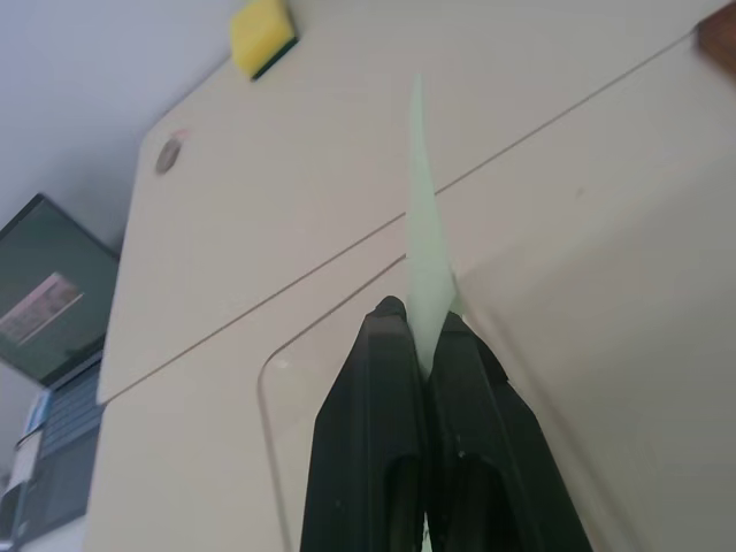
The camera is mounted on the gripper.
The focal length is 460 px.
Query: Quick one: depth of the surface at [576, 376]?
[A] 245 mm
[B] 172 mm
Result: B
Query: In terms of depth, which comes first from the camera: the surface at [511, 261] or the surface at [416, 324]?
[A] the surface at [511, 261]
[B] the surface at [416, 324]
Result: B
Query: Compared with the surface at [569, 123], is the surface at [503, 382] farther from the camera?
[A] No
[B] Yes
Result: A
Query: How far off is the surface at [503, 382] from the surface at [416, 324]?
[A] 32 mm
[B] 17 mm
Result: B
Query: Report the depth value at the surface at [513, 423].
[A] 63 mm
[B] 135 mm
[C] 606 mm
[D] 286 mm
Result: A
Query: depth of the surface at [528, 163]
[A] 107 mm
[B] 228 mm
Result: B
